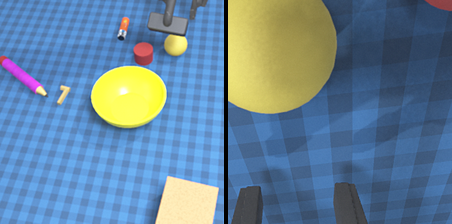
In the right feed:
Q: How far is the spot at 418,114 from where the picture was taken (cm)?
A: The camera is 13.2cm from the spot at 418,114.
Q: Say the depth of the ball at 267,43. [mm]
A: Approximately 56mm.
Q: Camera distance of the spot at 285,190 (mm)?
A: About 156mm.
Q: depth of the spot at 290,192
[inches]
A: 6.2in from the camera.
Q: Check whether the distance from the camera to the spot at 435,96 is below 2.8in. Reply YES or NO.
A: NO.
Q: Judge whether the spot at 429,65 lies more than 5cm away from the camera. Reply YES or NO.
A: YES.
